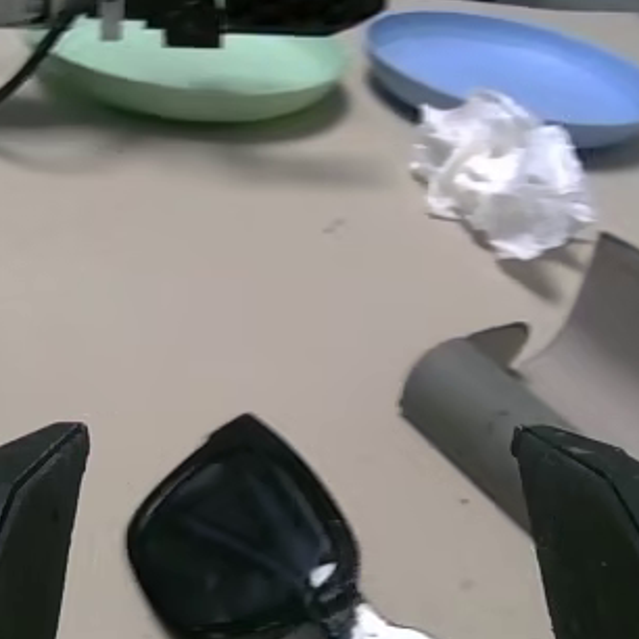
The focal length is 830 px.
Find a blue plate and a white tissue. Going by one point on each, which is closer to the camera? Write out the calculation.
Blue plate: pixel (429, 57), depth ≈ 56.1 cm
White tissue: pixel (500, 172), depth ≈ 37.5 cm
Depths: 37.5 < 56.1
Closer to the camera: white tissue
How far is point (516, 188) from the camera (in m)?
0.357
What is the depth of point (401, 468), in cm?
26.1
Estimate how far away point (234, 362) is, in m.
0.288
